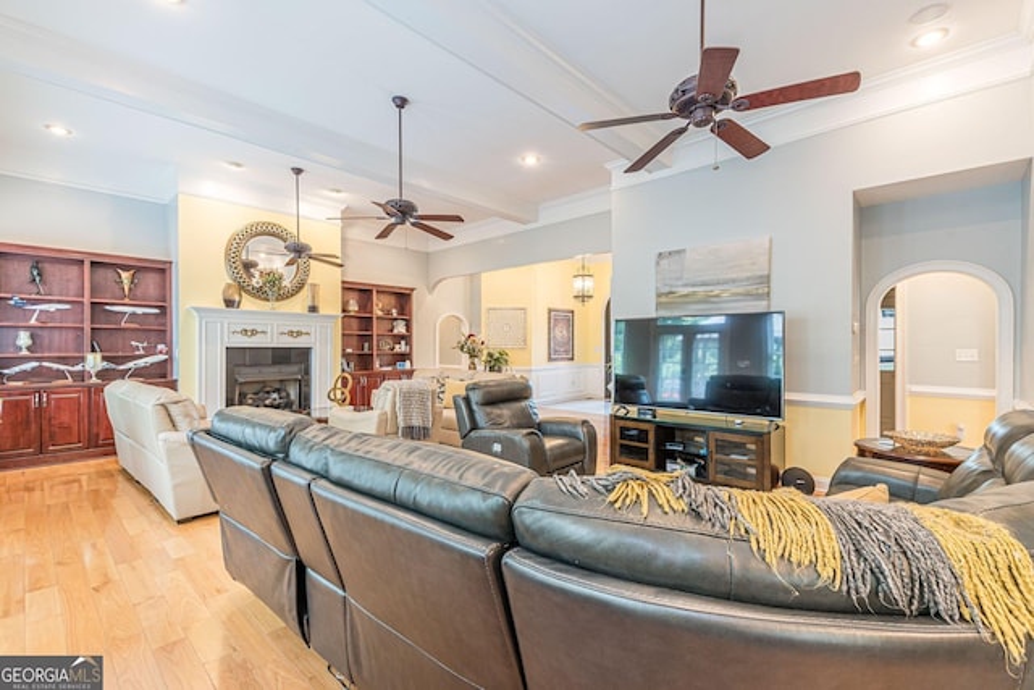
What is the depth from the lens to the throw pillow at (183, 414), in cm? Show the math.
Opposite edges: (179, 399), (188, 431)
Real size across the line of sight: about 23.7 cm
Apparent size = sqrt((188 - 179)^2 + (431 - 399)^2) = 33 px
Focal length: about 460 px
Depth = focal length * real size / apparent size = 460 * 23.7 / 33 = 330.4 cm
